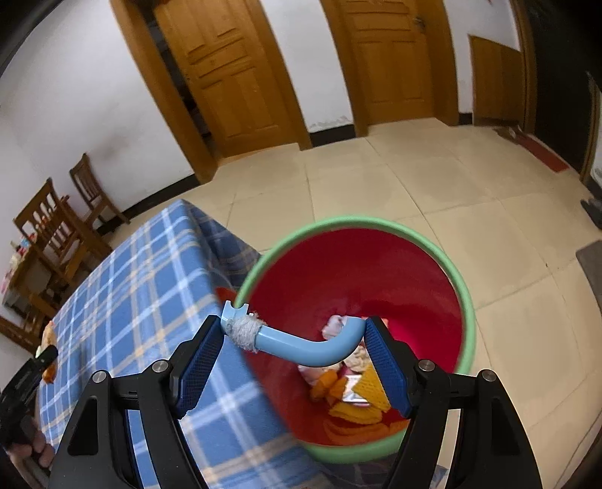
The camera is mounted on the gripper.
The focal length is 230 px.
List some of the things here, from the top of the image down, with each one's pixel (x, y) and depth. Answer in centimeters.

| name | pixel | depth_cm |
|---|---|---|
| red plastic basin | [350, 265] | 30.8 |
| blue plaid tablecloth | [153, 293] | 25.6 |
| orange cloth | [369, 386] | 32.2 |
| orange cloth | [337, 390] | 33.6 |
| orange cloth | [369, 415] | 28.2 |

